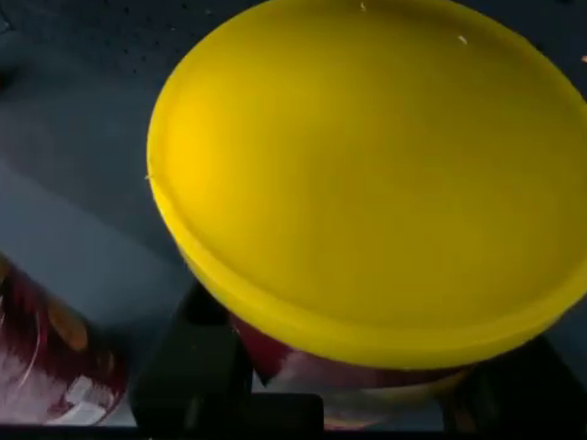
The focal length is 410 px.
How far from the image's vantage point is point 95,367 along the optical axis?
22.6cm

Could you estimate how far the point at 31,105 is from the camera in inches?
16.71

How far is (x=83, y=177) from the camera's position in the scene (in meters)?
0.368

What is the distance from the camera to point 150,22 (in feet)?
1.221

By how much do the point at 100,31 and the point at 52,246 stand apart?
237mm

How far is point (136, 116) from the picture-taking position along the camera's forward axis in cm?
41.3

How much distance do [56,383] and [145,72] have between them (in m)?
0.331

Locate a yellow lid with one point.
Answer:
(384, 168)

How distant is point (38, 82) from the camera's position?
44.6 centimetres

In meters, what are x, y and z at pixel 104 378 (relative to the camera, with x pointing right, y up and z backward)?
(-0.109, -0.091, -0.234)

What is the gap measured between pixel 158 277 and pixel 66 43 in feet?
1.094

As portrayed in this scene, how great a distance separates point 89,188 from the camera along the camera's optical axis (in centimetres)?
36.1

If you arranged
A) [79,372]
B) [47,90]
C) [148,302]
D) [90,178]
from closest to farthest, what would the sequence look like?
[79,372] < [148,302] < [90,178] < [47,90]

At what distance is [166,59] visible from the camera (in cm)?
39.9

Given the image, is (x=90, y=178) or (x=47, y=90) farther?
(x=47, y=90)

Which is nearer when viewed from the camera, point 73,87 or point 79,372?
point 79,372

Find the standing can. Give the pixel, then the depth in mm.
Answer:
[8, 336], 164 mm

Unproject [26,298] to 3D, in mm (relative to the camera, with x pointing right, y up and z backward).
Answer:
(-116, -34, -177)

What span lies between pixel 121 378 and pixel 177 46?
11.29 inches
